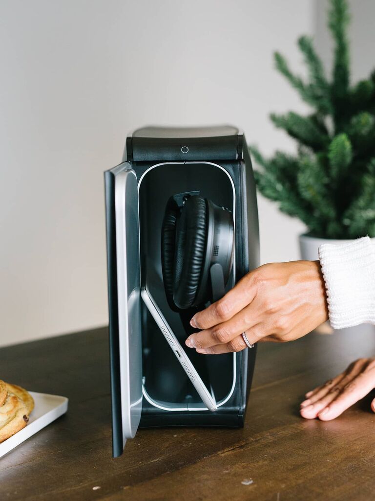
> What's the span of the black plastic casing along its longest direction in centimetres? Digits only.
29.1
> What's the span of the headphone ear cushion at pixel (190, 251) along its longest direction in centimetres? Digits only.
10.0
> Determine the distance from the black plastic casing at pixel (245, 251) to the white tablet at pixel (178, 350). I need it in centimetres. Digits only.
11.7
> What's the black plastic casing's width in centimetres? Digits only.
14.8
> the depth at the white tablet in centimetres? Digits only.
77.2
